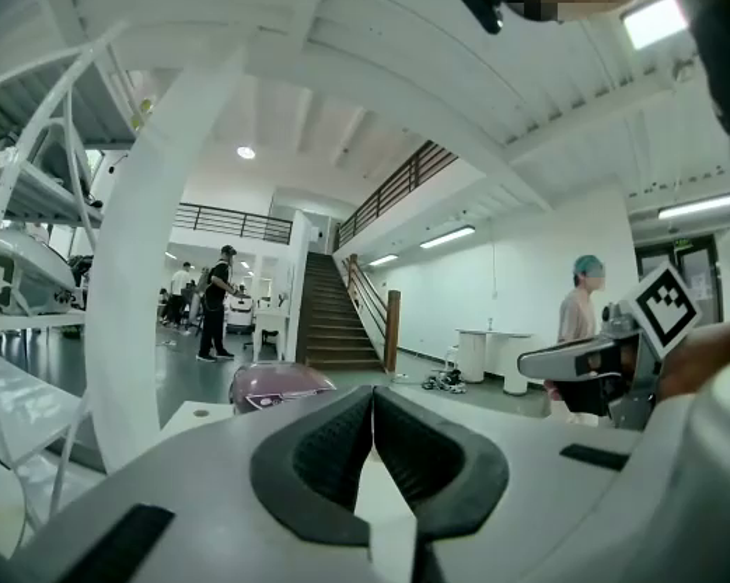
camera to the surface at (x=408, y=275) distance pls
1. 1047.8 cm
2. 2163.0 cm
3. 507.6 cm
3
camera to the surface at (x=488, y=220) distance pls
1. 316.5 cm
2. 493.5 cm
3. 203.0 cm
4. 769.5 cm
1
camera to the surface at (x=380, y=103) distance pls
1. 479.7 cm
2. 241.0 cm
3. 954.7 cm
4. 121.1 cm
4
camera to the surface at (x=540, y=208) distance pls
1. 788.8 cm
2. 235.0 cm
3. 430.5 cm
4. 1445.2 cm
2
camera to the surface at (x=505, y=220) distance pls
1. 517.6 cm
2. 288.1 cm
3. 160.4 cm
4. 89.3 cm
2
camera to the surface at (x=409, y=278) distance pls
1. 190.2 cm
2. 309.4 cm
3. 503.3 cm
3
